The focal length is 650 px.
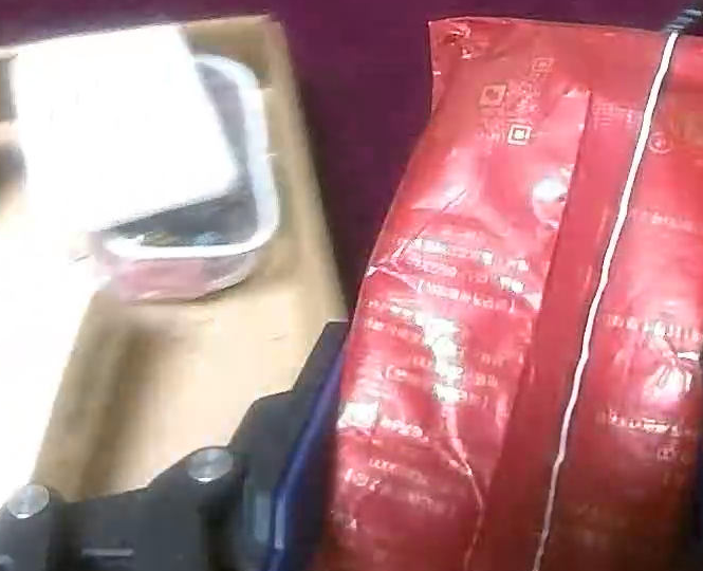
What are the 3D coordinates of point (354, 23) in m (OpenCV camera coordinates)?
(-0.002, -0.133, 0.316)

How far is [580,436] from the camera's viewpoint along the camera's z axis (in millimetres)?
90

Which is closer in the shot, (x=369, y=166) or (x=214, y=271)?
(x=214, y=271)

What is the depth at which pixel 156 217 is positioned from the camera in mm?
219

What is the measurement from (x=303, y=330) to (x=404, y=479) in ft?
0.480

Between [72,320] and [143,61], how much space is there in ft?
0.340

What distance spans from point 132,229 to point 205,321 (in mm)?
45

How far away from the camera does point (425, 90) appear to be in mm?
295

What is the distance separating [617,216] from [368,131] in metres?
0.200

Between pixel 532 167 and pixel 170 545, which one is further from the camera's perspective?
pixel 532 167

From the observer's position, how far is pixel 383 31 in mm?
314

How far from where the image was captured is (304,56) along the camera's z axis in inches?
11.97

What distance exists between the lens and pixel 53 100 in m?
0.215

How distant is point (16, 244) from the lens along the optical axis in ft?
0.650

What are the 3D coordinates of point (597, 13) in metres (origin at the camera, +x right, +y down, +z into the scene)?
(0.137, -0.154, 0.327)

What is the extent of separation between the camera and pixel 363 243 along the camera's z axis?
0.844ft

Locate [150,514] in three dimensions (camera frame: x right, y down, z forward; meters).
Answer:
(-0.028, 0.031, 0.080)

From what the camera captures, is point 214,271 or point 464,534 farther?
point 214,271

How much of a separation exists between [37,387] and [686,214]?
6.98 inches

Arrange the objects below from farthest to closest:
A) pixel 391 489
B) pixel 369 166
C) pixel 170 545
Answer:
pixel 369 166 → pixel 391 489 → pixel 170 545

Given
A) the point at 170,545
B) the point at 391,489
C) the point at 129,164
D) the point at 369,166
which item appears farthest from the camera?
the point at 369,166

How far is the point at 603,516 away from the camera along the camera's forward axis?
88mm

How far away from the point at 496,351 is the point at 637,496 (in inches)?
1.23
